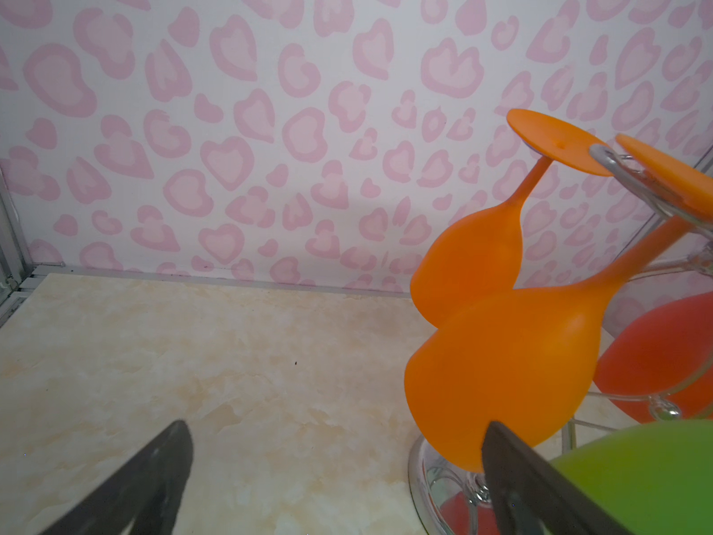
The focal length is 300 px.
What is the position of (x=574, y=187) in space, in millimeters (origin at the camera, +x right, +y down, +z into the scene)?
(426, -147, 627)

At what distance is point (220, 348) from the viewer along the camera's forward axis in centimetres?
40.0

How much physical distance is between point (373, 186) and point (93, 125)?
1.321ft

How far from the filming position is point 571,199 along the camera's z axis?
2.103ft

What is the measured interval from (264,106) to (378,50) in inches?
6.79

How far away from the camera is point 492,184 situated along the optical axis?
57.5 cm

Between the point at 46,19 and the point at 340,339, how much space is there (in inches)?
20.20

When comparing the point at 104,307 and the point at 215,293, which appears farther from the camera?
the point at 215,293

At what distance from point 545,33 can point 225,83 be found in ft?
1.523

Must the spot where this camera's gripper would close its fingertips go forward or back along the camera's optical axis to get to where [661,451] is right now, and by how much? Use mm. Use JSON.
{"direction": "forward", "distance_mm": 51}

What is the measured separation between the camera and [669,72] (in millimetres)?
542

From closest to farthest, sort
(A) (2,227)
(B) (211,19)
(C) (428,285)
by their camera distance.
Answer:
(C) (428,285) → (B) (211,19) → (A) (2,227)

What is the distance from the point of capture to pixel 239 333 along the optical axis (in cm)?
42.9

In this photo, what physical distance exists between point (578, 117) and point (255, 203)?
1.866 ft

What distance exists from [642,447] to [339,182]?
435 mm

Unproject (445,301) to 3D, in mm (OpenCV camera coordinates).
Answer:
(79, 29, 278)

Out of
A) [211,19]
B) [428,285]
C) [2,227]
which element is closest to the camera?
[428,285]

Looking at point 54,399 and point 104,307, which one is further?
point 104,307

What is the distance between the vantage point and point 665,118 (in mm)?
589

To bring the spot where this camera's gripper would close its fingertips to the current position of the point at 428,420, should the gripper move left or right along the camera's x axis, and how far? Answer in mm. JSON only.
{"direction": "right", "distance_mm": 53}

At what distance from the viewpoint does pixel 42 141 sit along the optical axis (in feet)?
1.167

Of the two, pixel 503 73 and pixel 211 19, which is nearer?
pixel 211 19

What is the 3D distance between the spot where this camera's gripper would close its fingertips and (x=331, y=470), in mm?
283

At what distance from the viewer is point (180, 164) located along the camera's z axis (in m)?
0.415

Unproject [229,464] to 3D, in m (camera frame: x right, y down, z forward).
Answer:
(-0.132, 0.191, 0.300)

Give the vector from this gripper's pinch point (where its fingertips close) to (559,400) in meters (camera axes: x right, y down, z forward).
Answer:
(0.111, 0.013, 0.068)

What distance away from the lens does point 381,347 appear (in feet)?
1.620
